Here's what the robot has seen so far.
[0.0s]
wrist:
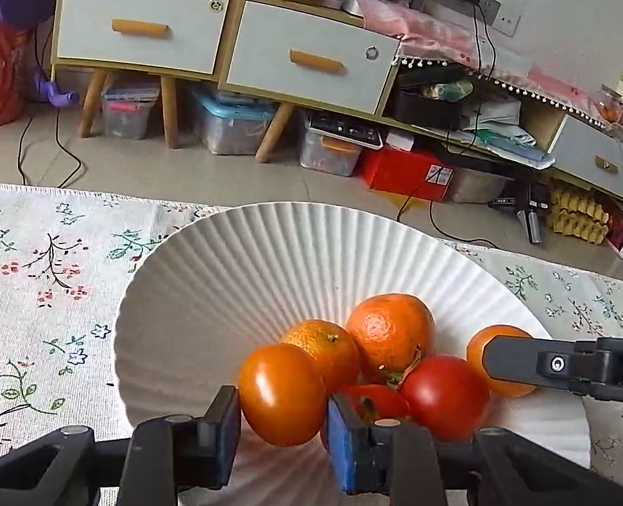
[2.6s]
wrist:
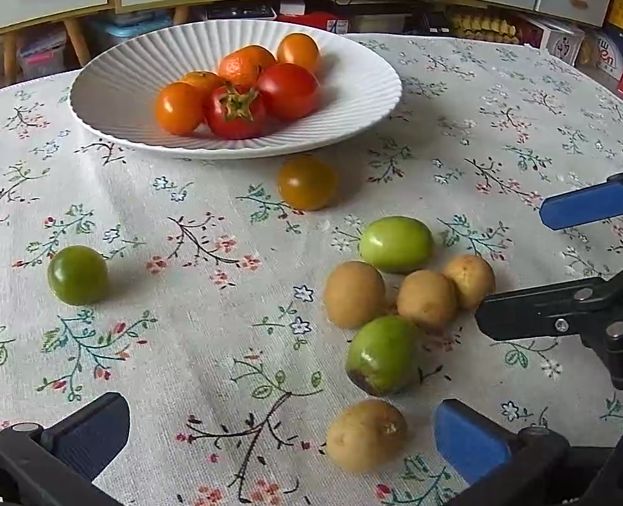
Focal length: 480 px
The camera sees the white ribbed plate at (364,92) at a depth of 27.9 centimetres.
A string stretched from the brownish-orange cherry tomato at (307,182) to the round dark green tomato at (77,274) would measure 11.4 centimetres.
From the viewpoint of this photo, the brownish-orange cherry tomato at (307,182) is 22.9 centimetres away.
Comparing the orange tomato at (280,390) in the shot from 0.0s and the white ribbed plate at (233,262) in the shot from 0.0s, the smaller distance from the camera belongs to the orange tomato.
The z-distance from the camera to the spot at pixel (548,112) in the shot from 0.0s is 113.7 centimetres.
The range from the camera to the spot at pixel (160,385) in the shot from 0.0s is 14.6 centimetres.
